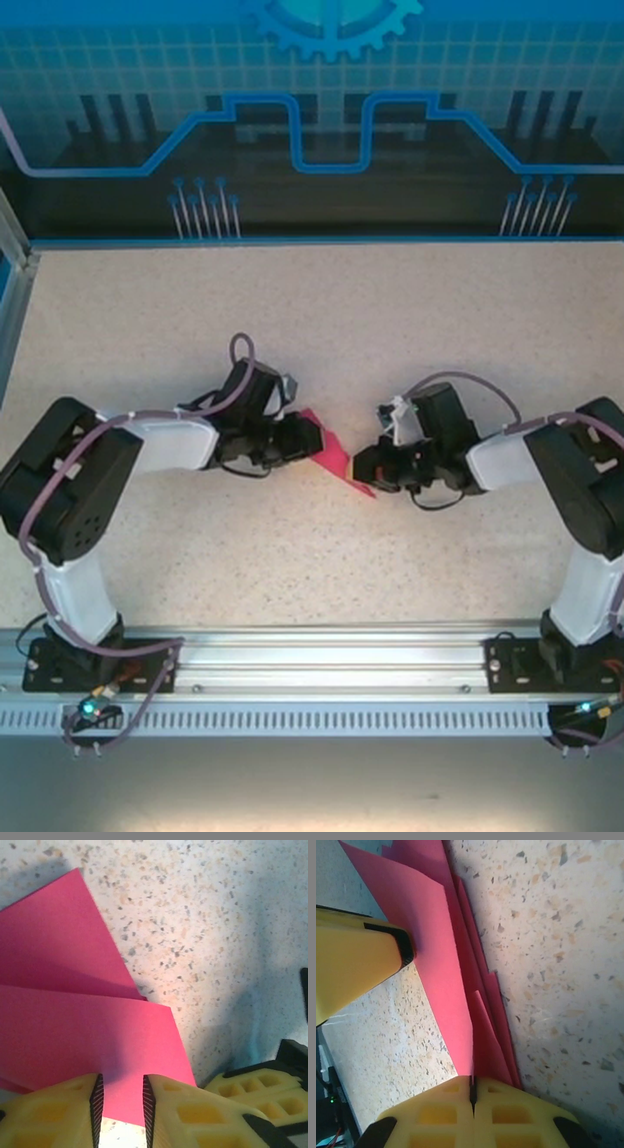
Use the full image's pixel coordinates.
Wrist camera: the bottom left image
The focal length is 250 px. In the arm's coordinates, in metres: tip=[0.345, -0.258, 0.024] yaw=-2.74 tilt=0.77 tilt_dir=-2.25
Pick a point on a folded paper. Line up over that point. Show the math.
Folded paper: pixel (43, 1013)
Going straight down, the gripper lands at: (110, 1077)
Gap right in the picture ≈ -0.025 m
Gap up in the picture ≈ 0.030 m
Picture right, in the arm's axes = (cos(yaw), sin(yaw)) = (cos(-2.74), sin(-2.74)) = (-0.920, -0.391)
Picture up, in the arm's axes = (-sin(yaw), cos(yaw)) = (0.391, -0.920)
Move = gap right × picture right + gap up × picture up = -0.025 × (-0.920, -0.391) + 0.030 × (0.391, -0.920) = (0.035, -0.018) m
Goal = tip + move = (0.345, -0.258) + (0.035, -0.018) = (0.380, -0.276) m
Distance to move = √(0.035² + (-0.018)²) = 0.039 m
Already lined up (within 0.02 m)? 0.039 ≥ 0.02, so no
